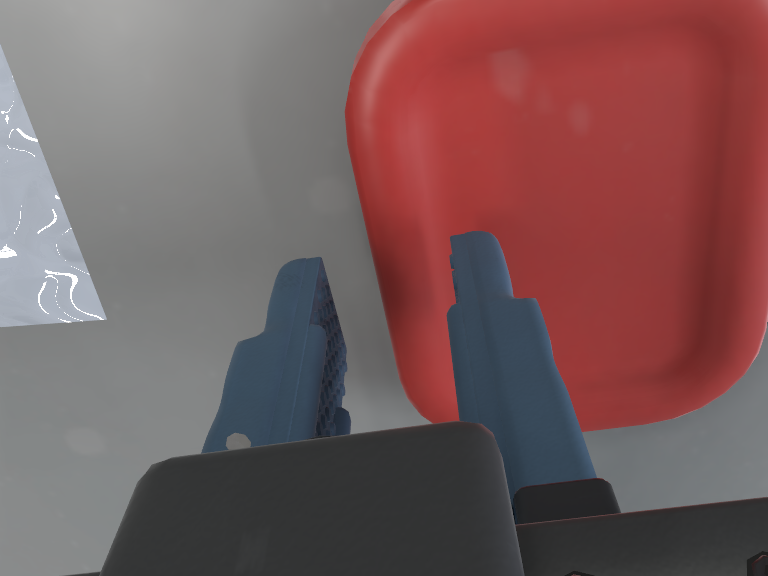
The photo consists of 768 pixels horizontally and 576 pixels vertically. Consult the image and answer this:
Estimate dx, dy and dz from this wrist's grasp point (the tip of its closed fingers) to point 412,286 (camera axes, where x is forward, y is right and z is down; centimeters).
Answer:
(1.2, 0.5, -0.2)

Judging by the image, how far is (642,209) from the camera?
162mm

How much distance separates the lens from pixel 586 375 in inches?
7.49

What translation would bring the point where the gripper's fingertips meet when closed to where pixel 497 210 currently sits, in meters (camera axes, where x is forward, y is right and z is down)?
(0.004, 0.025, -0.021)

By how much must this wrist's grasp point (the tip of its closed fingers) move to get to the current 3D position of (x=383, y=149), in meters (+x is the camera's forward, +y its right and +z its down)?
(-0.008, -0.003, -0.033)

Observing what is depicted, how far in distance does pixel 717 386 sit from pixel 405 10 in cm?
13.3

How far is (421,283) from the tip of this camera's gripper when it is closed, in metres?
0.014

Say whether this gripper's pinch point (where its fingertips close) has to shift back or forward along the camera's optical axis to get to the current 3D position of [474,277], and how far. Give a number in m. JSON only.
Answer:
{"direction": "back", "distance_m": 0.027}

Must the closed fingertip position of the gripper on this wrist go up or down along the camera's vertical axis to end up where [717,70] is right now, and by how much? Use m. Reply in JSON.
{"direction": "up", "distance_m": 0.049}

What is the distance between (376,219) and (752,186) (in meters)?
0.087

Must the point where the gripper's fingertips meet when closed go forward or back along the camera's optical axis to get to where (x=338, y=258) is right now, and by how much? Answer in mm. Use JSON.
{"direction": "forward", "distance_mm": 39}

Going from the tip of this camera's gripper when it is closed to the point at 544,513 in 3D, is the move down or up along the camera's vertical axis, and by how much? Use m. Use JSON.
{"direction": "down", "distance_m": 0.026}

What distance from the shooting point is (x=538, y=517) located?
8.1cm

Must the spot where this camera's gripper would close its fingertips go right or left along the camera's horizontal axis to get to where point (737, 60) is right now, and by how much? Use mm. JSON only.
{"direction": "right", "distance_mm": 72}

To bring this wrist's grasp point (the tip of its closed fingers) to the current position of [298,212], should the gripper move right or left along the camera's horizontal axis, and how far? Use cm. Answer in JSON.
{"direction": "left", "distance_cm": 2.7}

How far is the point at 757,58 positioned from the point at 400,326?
0.331 feet

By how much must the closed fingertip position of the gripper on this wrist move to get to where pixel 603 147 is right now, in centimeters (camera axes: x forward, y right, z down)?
(-0.4, 4.8, -3.4)

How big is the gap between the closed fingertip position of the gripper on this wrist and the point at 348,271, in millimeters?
44

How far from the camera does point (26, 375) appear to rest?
0.731ft

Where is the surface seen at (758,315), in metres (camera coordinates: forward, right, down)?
(0.174, 0.097, 0.007)
